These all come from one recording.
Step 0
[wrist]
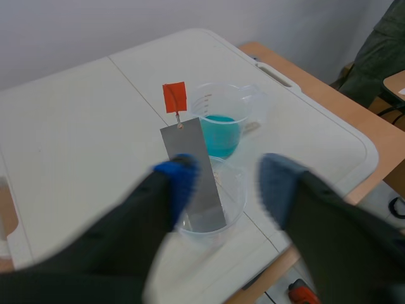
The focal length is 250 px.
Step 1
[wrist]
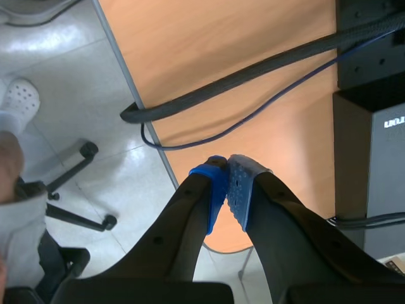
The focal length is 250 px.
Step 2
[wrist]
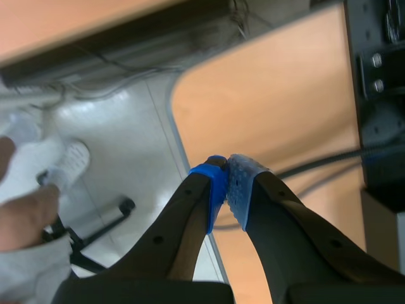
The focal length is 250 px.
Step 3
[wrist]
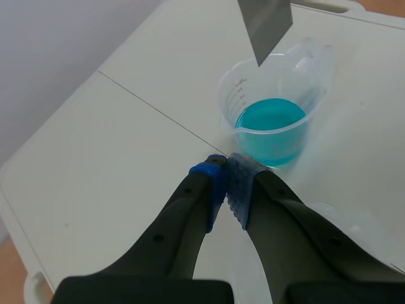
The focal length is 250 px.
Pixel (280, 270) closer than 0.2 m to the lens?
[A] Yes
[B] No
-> A
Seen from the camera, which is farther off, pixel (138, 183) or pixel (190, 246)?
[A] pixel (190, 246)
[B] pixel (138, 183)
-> B
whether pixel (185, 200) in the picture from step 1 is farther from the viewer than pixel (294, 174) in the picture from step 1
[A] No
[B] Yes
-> A
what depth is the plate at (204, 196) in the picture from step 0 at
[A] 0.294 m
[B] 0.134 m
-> A
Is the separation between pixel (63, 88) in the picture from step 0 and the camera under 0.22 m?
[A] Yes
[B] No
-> B
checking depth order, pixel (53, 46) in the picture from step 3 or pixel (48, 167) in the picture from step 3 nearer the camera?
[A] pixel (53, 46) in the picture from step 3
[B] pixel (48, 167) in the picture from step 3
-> B
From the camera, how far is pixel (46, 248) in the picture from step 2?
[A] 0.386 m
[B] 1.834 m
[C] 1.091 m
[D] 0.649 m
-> D
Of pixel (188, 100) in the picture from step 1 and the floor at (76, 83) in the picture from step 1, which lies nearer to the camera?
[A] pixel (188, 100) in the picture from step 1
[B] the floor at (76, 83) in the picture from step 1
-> A
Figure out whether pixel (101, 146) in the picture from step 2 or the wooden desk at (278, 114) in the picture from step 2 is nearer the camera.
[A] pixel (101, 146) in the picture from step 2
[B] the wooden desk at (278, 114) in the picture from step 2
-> B
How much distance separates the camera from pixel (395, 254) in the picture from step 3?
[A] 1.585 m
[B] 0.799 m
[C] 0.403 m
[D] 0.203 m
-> D
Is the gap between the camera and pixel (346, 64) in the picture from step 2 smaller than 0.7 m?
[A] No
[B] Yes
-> B
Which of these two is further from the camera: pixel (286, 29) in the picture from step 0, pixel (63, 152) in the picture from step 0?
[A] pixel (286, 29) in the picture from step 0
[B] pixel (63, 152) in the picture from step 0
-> A
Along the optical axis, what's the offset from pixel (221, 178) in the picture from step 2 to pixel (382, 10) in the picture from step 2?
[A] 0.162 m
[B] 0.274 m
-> A
